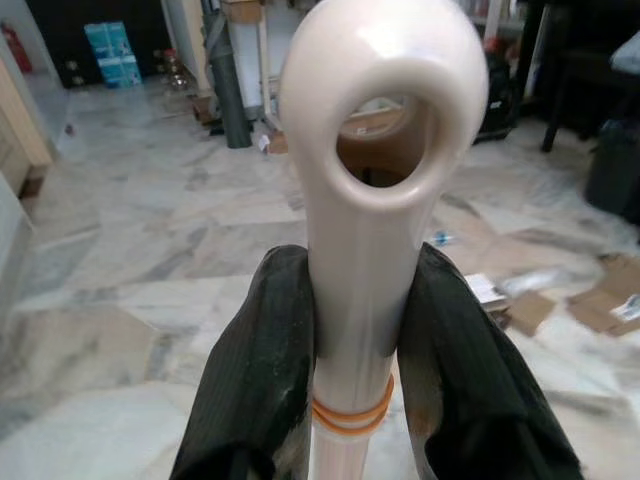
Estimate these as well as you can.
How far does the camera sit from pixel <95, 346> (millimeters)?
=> 1053 millimeters
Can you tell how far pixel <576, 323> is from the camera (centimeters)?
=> 105.1 centimeters
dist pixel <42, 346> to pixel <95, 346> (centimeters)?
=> 14.1 centimeters
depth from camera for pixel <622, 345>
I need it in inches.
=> 39.0 inches
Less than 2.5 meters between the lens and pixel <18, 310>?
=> yes
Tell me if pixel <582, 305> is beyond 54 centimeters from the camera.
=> yes
